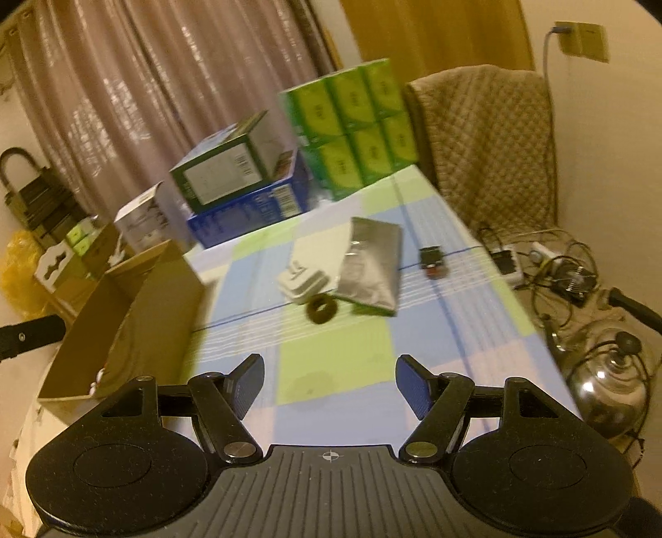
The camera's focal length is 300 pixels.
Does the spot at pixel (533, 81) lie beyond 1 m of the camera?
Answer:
nope
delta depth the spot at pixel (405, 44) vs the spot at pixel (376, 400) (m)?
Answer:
0.252 m
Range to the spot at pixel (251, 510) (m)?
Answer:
0.040 m
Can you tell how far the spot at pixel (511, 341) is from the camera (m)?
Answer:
0.294 m
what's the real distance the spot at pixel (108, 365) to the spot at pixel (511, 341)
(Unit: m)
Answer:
0.469 m
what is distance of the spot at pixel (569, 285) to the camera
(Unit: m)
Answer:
0.605 m
